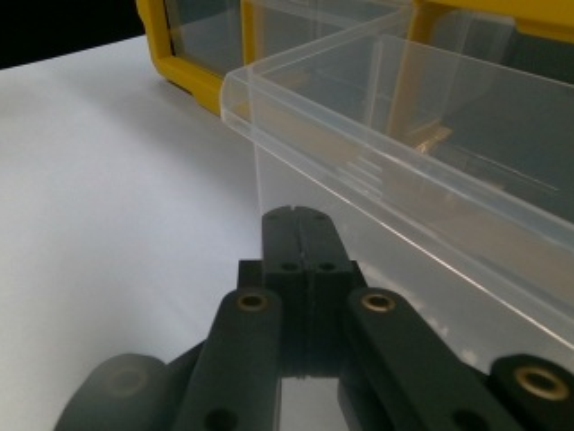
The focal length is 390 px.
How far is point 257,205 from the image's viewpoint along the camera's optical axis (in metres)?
0.23

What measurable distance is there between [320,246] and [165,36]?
0.33 metres

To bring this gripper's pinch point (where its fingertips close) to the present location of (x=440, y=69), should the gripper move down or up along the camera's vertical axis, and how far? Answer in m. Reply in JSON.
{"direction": "up", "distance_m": 0.072}

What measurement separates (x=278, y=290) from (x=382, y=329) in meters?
0.02

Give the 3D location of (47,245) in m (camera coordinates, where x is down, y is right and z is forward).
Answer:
(0.016, -0.130, 0.202)

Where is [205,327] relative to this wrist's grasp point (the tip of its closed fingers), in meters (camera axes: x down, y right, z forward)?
(0.043, -0.037, 0.055)

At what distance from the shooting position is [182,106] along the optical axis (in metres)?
0.33

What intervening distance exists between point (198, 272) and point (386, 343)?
0.14m

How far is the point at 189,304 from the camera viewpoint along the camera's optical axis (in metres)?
0.18

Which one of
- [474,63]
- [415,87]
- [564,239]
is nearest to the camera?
[564,239]

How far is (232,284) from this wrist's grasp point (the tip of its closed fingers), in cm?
8.3

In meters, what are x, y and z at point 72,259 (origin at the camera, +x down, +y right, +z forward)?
(0.023, -0.112, 0.196)

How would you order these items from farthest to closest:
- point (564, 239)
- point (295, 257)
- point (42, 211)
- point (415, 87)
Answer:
1. point (42, 211)
2. point (415, 87)
3. point (295, 257)
4. point (564, 239)

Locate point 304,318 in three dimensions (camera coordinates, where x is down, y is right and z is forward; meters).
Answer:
(0.021, 0.003, 0.080)

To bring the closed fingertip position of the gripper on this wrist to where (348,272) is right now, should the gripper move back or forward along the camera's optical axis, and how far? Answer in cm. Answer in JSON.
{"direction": "back", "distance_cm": 3.3}

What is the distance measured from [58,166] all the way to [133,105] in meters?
0.10

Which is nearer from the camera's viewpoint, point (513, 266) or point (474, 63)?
point (513, 266)

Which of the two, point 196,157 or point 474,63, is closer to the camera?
point 474,63

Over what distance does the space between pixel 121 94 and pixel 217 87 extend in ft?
0.36

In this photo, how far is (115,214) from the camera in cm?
22.3

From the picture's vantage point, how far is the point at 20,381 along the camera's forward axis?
0.15 m

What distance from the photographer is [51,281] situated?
0.18 meters

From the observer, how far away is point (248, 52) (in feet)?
0.88

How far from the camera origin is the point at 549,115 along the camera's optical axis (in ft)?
0.52

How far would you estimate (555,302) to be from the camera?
2.60 inches

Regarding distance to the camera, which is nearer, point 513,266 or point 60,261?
point 513,266
